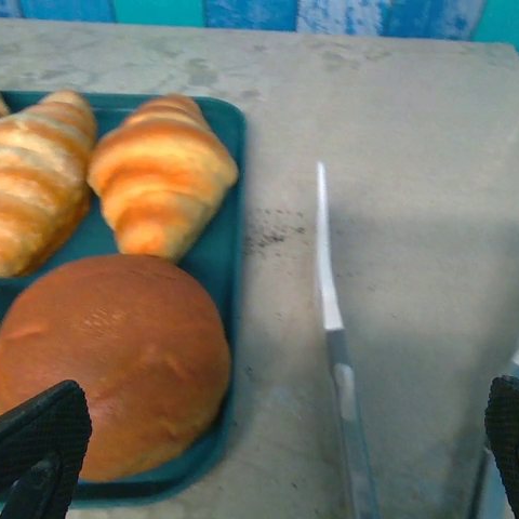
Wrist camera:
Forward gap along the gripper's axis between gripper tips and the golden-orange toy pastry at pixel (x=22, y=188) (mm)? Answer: Around 132 mm
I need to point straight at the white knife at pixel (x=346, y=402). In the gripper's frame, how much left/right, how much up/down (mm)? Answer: Right 24 mm and down 54 mm
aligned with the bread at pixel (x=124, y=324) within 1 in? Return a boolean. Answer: False
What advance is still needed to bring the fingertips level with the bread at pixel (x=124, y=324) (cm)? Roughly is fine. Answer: Around 5 cm
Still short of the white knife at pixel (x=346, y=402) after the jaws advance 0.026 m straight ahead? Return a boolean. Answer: True
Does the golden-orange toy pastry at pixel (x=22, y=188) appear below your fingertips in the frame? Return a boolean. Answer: False
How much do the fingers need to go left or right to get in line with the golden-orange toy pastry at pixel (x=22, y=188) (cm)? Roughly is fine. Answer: Left 13 cm
